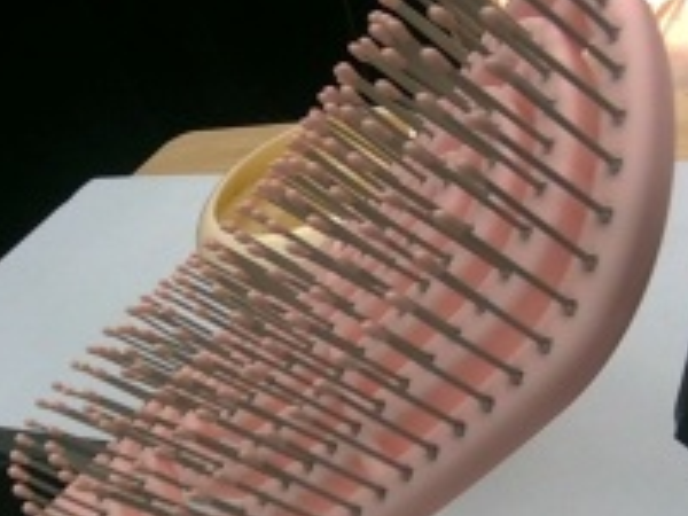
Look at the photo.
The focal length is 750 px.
how much farther is pixel (49, 211) compared to pixel (46, 301) 78.2 centimeters
How far is pixel (445, 431) located from pixel (335, 466)? 1.7 centimeters
Estimate the camera's range to pixel (586, 393). 28.2 centimeters
What's the depth to pixel (538, 307)? 8.6 centimeters
between pixel (101, 12) and pixel (445, 431) which is further from camera pixel (101, 12)
Tell me how far it is between pixel (538, 307) and pixel (49, 211). 131.2 centimeters
Depth estimate for pixel (335, 466), please. 9.8 centimeters
